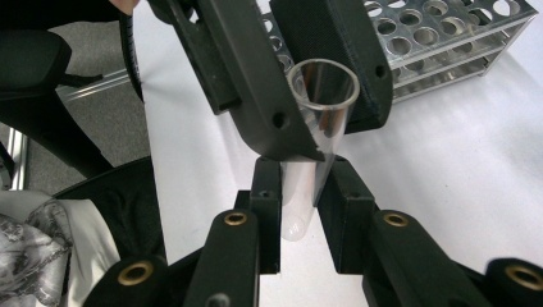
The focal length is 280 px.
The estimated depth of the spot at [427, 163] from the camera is 25.4 centimetres.
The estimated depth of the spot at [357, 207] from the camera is 7.3 centimetres.
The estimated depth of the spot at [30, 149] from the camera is 124.5 centimetres.
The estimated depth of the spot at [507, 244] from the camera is 21.9 centimetres.
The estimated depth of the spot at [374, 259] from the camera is 7.0 centimetres.
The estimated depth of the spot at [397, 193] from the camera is 24.7 centimetres.
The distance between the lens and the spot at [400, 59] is 21.7 centimetres.
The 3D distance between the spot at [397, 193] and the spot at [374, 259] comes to 19.7 centimetres.
